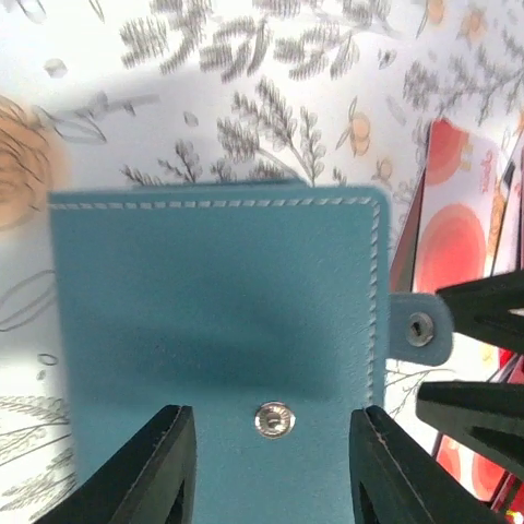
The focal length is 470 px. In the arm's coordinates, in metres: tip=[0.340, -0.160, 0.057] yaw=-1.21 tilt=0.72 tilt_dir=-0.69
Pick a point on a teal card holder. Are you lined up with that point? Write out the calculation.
Teal card holder: pixel (227, 313)
Spot straight below the gripper: (239, 410)
Gap right in the image ≈ -0.001 m
Gap up in the image ≈ 0.022 m
Image right, in the arm's axes = (cos(yaw), sin(yaw)) = (cos(-1.21), sin(-1.21)) = (0.353, -0.936)
Image up, in the arm's axes = (-sin(yaw), cos(yaw)) = (0.936, 0.353)
Move = gap right × image right + gap up × image up = -0.001 × (0.353, -0.936) + 0.022 × (0.936, 0.353) = (0.020, 0.009) m
New position = tip + move = (0.340, -0.160) + (0.020, 0.009) = (0.360, -0.151) m
Length of the move = √(0.020² + 0.009²) = 0.022 m
Lined up (within 0.02 m)? 0.022 ≥ 0.02, so no
